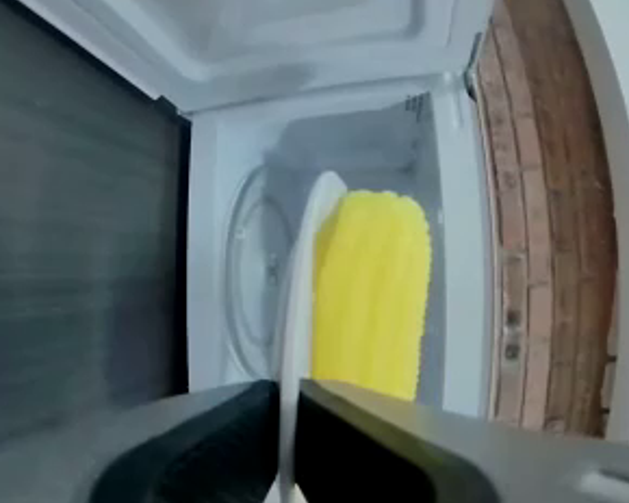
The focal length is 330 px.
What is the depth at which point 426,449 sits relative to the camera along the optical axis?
0.220ft

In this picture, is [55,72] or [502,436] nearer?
[502,436]

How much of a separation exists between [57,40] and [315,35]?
0.543 ft

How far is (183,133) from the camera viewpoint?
277 millimetres

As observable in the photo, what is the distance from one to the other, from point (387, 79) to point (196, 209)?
185 mm

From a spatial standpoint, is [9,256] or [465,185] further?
[465,185]

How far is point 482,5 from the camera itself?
142 millimetres

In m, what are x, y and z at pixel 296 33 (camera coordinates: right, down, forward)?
(-0.010, -0.135, 0.178)

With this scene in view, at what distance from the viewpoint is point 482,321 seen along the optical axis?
21.2 cm

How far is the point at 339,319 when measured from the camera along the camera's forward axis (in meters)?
0.13

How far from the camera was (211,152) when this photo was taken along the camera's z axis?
0.27 metres

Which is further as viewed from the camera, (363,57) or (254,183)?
(254,183)

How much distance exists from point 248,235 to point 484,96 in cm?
66.0

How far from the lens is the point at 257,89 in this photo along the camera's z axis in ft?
0.76

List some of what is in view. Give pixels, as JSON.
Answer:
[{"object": "corn", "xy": [367, 295]}, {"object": "plate", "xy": [298, 308]}]

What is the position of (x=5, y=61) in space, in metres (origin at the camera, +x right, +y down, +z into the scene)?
(-0.167, -0.102, 0.116)

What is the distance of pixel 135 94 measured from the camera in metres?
0.22

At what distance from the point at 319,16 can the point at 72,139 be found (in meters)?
0.17
